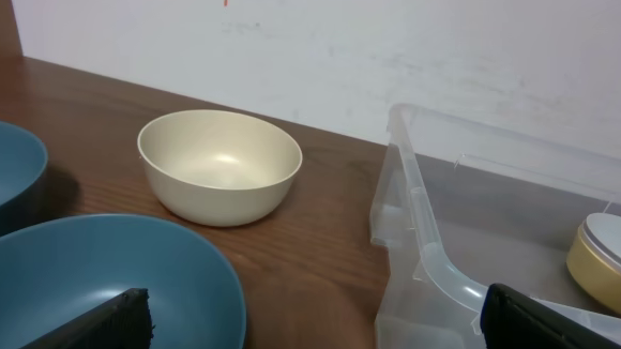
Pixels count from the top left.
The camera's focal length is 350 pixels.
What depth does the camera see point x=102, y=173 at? The depth is 38.4 centimetres.
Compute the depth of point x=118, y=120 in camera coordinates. I'd say 48.8 centimetres.
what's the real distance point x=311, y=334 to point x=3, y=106 It's about 49.6 centimetres.
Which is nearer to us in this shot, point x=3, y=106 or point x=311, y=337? That's point x=311, y=337.
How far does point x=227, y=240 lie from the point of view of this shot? Around 33.8 centimetres.
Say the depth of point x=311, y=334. Looks like 27.1 centimetres.
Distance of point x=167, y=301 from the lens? 26.0 centimetres, roughly.
